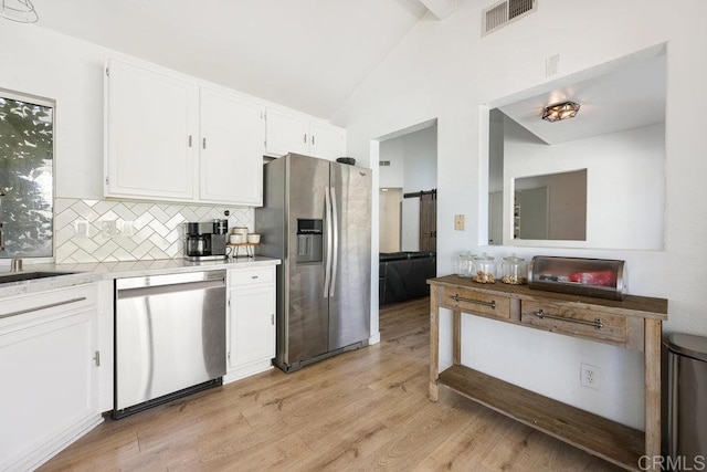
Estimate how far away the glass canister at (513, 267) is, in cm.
195.7
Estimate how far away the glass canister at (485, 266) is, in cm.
208.0
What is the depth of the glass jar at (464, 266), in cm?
215.0
